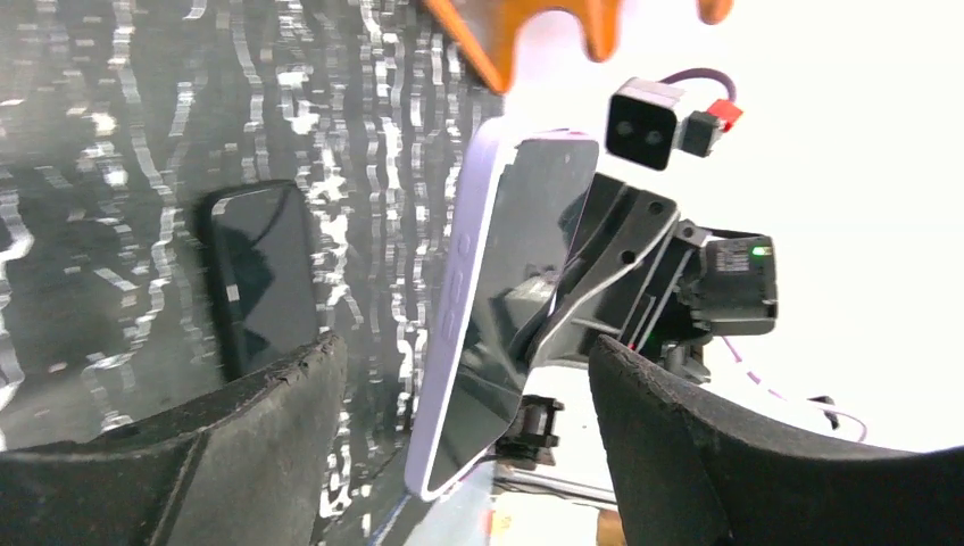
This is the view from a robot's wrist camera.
<question>The phone seen at (526, 173) is to the right of the end effector, true?</question>
<answer>Yep.</answer>
<question>How far must the end effector move forward until its tips are level with the phone seen at (526, 173)? (in centimetres)</question>
<answer>4.0 centimeters.</answer>
